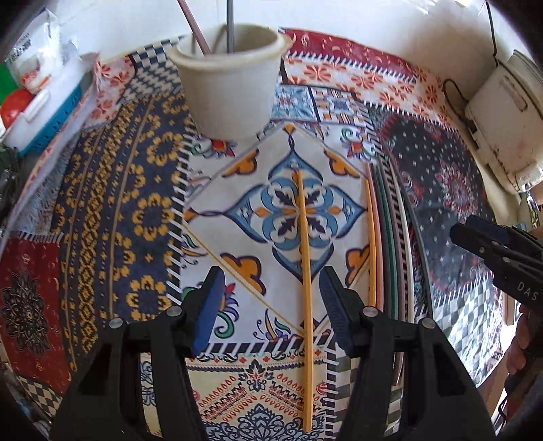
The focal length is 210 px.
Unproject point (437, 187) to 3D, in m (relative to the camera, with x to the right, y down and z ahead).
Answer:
(0.207, -0.039, 0.198)

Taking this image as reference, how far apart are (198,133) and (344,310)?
19.7 centimetres

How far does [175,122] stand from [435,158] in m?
0.333

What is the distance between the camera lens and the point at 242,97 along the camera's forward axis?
0.457 feet

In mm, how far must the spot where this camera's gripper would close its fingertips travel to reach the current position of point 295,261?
33

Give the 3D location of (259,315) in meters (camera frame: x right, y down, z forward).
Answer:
(-0.009, 0.071, 0.142)

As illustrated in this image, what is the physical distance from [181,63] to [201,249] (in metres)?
0.140

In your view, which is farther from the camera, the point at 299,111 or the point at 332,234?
the point at 299,111

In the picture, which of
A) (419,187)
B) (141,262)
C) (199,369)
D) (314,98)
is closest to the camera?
(199,369)

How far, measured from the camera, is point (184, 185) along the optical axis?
6.68 inches

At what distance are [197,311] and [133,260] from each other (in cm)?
11.0

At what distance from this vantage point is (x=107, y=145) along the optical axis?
178 millimetres

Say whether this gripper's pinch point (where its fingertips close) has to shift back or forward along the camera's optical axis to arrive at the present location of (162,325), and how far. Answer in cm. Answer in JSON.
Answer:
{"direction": "back", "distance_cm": 6.7}

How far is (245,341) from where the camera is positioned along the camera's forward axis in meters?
0.135

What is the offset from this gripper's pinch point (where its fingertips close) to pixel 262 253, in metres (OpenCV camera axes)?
(-0.007, -0.008, 0.027)

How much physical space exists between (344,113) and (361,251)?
16.3 cm

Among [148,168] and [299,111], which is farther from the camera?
[299,111]

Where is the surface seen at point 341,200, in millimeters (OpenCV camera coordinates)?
(61, -16, 178)

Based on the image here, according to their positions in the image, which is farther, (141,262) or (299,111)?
(299,111)

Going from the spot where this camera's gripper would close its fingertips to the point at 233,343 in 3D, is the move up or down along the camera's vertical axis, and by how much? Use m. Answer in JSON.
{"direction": "down", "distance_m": 0.058}

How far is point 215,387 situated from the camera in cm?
11.9

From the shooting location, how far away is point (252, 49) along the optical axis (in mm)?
139

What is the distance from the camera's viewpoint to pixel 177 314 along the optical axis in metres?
0.071

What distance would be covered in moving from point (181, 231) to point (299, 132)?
0.147m

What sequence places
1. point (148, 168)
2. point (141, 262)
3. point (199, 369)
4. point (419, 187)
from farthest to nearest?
point (419, 187) → point (148, 168) → point (141, 262) → point (199, 369)

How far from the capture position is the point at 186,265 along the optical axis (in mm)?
149

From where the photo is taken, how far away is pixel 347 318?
0.073m
